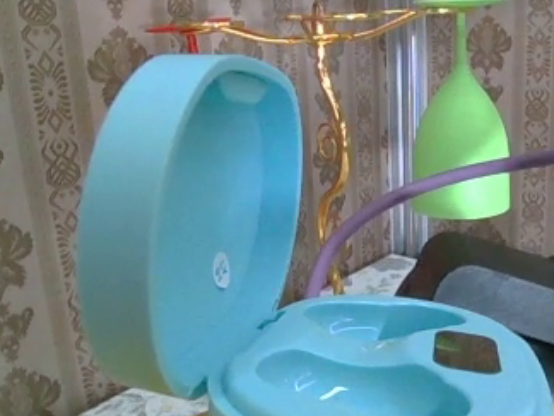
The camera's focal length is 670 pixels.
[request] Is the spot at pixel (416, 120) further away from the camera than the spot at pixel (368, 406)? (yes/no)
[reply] yes
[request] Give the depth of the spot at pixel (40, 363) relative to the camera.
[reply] approximately 0.608m
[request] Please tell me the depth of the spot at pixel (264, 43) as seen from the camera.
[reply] approximately 0.745m
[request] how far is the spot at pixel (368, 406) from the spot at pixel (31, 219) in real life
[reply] approximately 0.553m
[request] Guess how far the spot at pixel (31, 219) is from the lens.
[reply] approximately 0.586m
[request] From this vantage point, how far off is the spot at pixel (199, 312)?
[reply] approximately 0.086m
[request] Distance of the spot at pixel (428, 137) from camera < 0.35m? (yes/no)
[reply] no
